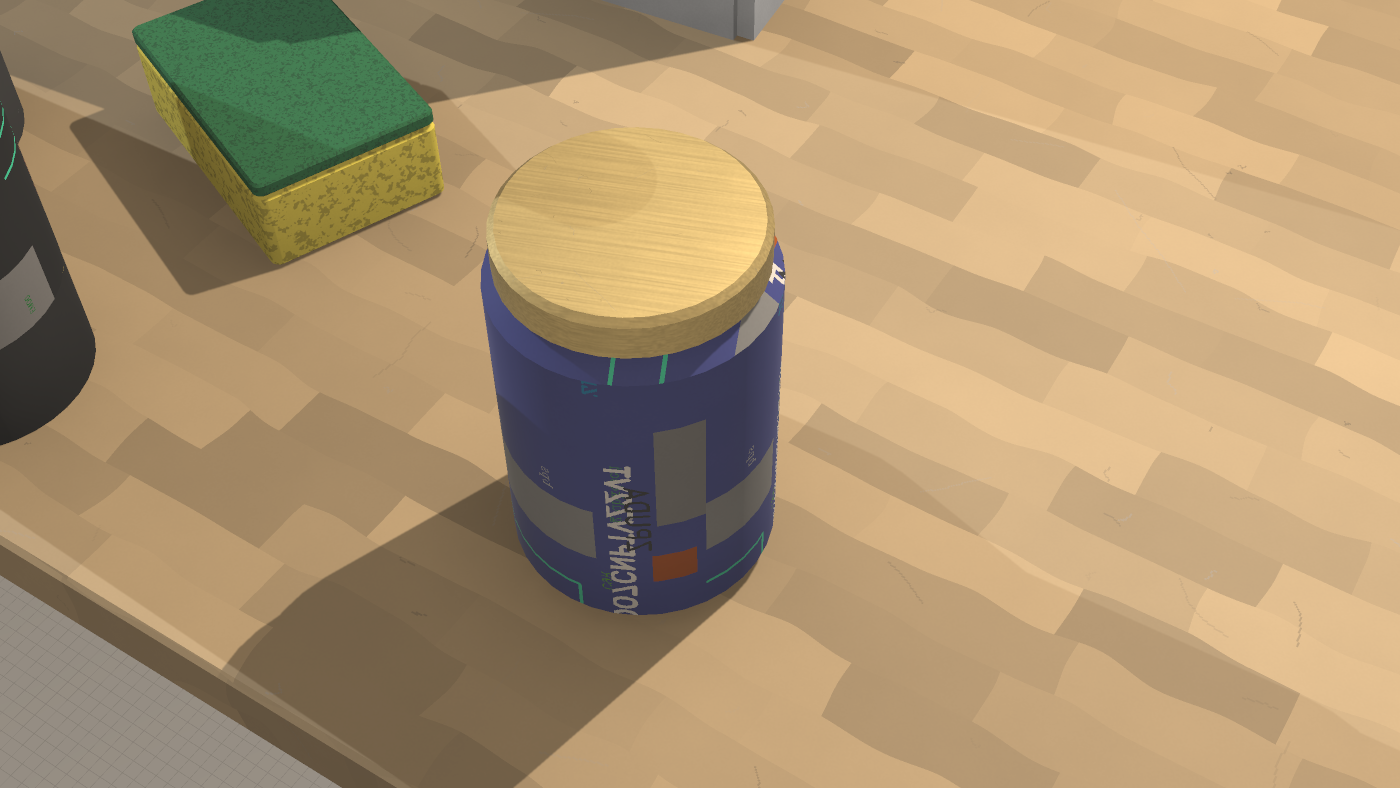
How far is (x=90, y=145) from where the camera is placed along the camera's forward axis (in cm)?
67.1

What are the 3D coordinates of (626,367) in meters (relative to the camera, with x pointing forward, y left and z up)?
(0.441, 0.019, 0.007)

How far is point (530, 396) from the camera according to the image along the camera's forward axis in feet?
1.509

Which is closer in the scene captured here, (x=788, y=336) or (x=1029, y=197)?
(x=788, y=336)

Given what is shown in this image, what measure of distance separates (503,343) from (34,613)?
3.243 feet

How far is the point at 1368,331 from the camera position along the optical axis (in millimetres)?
604

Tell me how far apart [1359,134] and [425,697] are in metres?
0.420

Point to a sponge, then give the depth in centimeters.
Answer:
[291, 117], 62.0 centimeters

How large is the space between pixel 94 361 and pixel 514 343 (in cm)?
21.9

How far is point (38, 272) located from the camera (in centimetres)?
55.0

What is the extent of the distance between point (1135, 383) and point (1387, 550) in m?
0.097

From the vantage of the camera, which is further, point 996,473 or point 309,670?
point 996,473

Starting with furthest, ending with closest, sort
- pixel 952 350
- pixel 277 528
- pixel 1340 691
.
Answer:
pixel 952 350
pixel 277 528
pixel 1340 691

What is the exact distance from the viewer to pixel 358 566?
54.1 cm

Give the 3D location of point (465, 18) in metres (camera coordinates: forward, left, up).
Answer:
(0.722, 0.098, 0.157)

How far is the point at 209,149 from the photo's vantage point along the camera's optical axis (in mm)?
629

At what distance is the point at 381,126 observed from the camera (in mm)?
616

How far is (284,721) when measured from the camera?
0.510 metres
